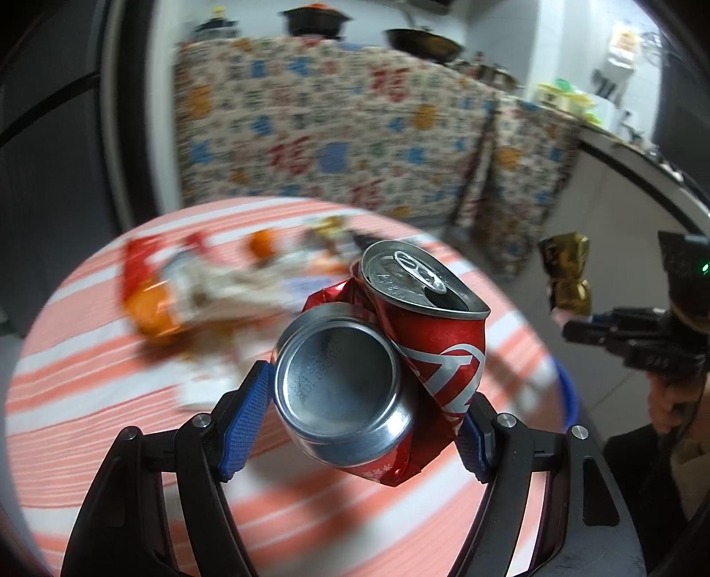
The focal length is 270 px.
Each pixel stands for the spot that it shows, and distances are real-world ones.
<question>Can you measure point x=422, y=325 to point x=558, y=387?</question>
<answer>28.7 cm</answer>
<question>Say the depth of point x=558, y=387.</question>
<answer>23.9 cm</answer>
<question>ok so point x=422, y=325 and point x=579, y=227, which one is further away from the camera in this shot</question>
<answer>point x=579, y=227</answer>
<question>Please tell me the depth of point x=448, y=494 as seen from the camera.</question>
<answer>15.5 cm</answer>
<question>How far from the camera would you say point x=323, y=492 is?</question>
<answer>15.1 cm</answer>
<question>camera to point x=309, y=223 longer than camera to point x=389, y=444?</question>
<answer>yes</answer>
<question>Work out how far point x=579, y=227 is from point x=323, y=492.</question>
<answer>87.7 cm</answer>
